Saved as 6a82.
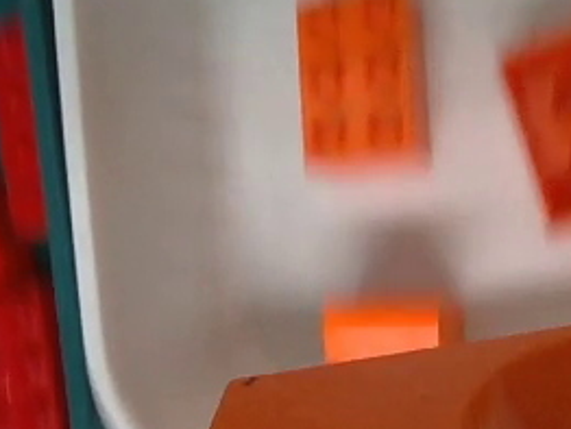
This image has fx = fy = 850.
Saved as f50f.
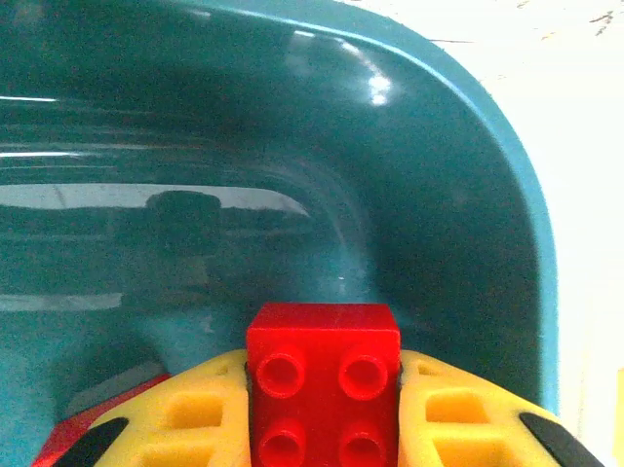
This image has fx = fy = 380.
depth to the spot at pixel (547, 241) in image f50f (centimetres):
8.3
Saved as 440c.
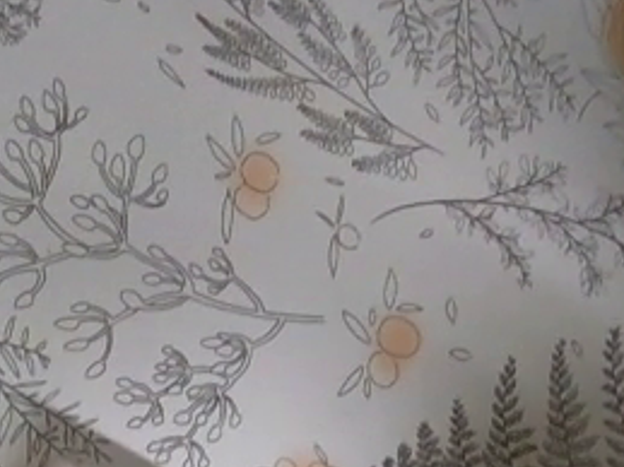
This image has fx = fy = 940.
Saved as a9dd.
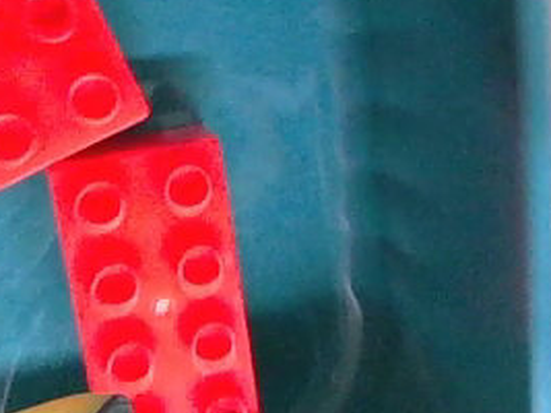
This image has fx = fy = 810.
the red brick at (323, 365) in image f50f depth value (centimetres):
7.9
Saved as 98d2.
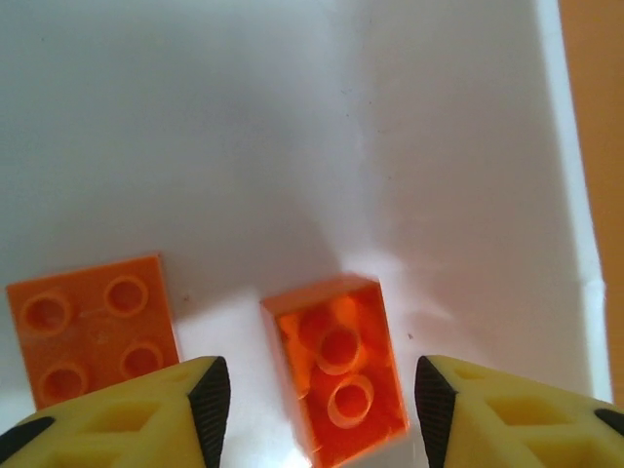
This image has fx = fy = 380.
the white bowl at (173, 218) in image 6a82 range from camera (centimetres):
24.2
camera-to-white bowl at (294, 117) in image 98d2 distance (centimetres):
11.8
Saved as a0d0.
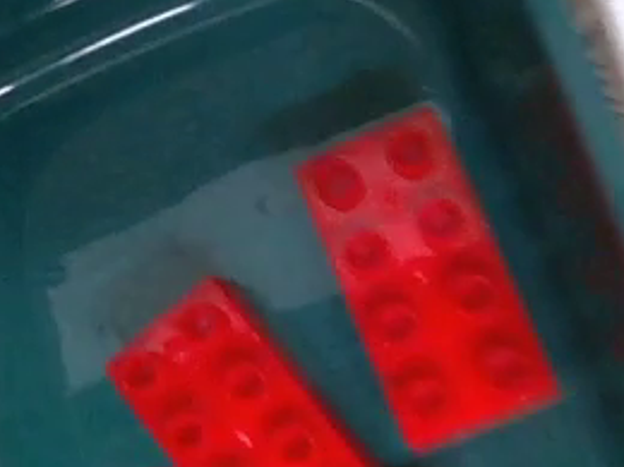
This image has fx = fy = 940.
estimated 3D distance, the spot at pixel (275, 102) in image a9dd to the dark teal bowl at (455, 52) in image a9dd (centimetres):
5.0
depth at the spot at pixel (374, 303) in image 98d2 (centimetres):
10.5
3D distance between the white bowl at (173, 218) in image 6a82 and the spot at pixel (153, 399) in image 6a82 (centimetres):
5.4
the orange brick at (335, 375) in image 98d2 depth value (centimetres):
10.3
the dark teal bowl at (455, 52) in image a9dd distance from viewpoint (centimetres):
13.5
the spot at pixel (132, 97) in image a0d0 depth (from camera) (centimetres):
22.2
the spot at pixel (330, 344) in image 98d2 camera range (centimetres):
10.2
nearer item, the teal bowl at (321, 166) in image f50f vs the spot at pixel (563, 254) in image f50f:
teal bowl at (321, 166) in image f50f
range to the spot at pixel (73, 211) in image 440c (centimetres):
22.6
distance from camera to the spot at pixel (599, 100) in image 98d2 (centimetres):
15.8
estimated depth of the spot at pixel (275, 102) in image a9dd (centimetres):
17.4
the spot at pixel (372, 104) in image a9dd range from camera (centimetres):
16.8
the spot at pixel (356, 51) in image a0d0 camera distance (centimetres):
21.2
